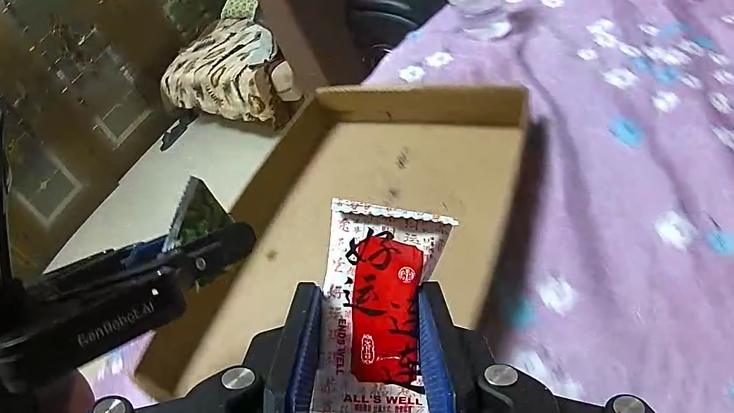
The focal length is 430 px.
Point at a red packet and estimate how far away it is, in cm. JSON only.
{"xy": [386, 278], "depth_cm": 12.3}
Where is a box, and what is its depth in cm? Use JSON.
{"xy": [417, 148], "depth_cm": 35.7}
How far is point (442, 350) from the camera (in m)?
0.09
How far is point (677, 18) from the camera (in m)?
0.33
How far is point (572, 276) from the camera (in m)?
0.23
